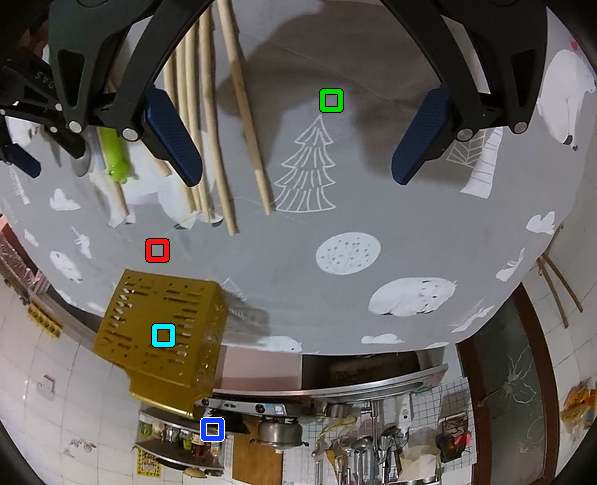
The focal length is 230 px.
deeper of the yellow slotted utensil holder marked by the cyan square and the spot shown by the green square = the yellow slotted utensil holder marked by the cyan square
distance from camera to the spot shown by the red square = 227 mm
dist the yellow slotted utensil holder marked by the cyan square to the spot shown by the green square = 268 mm
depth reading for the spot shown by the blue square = 996 mm
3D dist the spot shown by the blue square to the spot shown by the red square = 1385 mm
